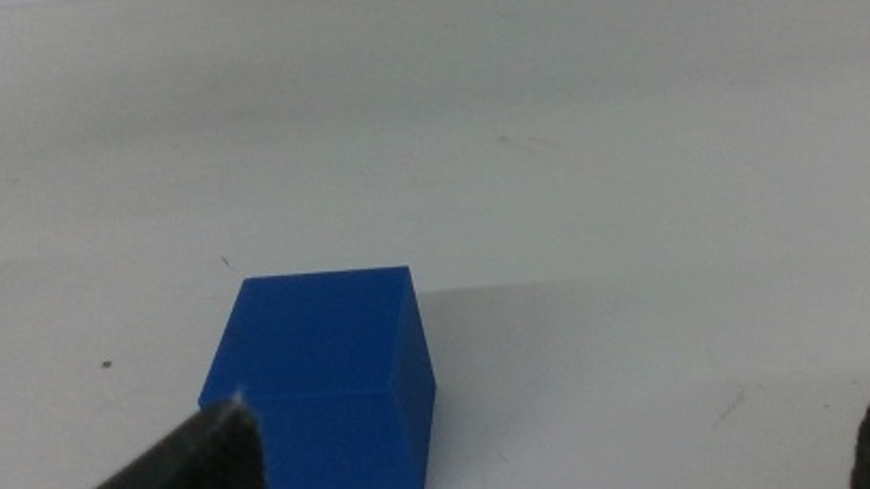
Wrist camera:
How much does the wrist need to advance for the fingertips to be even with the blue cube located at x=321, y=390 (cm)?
Approximately 11.6 cm.
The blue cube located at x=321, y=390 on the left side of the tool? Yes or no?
Yes.
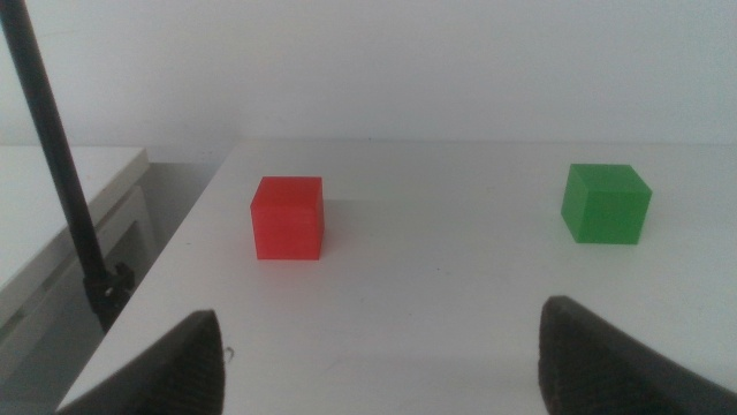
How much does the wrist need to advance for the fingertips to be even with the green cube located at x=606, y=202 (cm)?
Approximately 28.9 cm.
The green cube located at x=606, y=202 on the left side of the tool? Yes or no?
No.
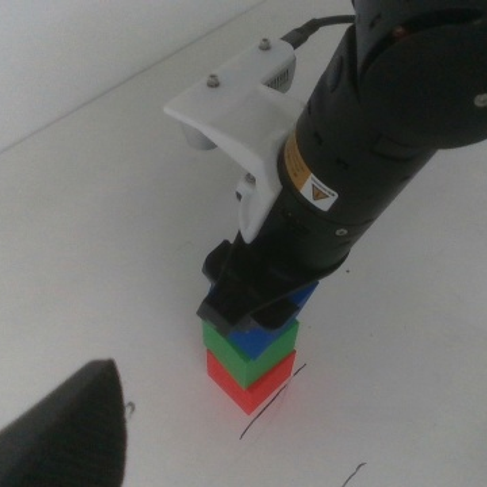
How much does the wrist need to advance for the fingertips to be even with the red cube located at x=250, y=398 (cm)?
Approximately 29.6 cm.
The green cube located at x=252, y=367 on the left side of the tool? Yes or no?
Yes.
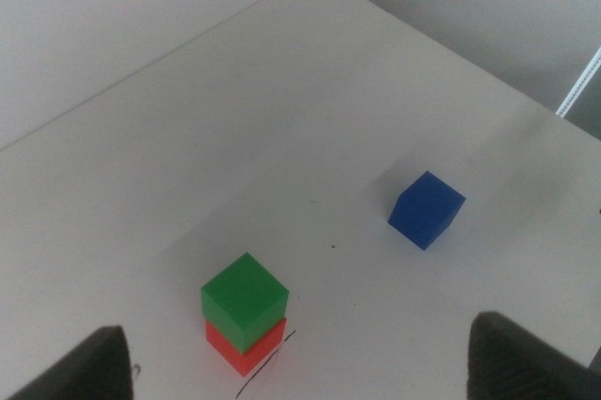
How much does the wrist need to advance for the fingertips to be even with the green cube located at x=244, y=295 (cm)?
Approximately 27.6 cm.
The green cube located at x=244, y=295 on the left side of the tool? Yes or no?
Yes.
